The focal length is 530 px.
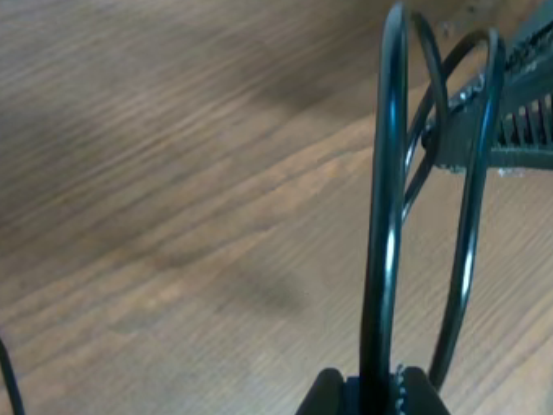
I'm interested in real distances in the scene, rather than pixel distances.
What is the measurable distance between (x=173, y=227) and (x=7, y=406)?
0.118m

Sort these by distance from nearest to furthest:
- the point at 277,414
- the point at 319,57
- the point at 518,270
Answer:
the point at 277,414 → the point at 518,270 → the point at 319,57

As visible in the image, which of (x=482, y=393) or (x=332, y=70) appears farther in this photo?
(x=332, y=70)

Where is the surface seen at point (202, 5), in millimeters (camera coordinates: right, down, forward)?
(-48, -137, 373)

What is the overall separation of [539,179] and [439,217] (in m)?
0.095

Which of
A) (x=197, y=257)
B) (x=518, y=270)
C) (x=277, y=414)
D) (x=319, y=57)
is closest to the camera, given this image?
(x=277, y=414)

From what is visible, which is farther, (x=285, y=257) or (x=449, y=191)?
(x=449, y=191)

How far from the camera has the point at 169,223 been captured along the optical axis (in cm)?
32.3

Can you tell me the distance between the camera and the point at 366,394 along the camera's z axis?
0.278ft

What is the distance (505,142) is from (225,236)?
184mm

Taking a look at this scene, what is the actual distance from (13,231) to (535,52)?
0.273 metres

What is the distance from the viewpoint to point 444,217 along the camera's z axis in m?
0.352

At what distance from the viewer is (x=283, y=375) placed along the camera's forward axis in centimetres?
30.5

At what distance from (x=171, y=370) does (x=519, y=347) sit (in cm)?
22.0

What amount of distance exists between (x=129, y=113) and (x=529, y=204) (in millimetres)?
280

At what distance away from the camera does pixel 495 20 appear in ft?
1.371

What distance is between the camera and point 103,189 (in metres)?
0.323

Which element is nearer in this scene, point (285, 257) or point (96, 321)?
point (96, 321)

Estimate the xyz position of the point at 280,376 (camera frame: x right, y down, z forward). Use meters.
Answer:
(0.003, 0.096, 0.304)

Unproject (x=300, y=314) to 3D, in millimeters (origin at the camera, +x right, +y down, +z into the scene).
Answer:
(15, 64, 317)

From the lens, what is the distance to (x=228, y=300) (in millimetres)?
313

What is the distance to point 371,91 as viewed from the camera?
37.4cm

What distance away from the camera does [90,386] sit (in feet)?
0.950
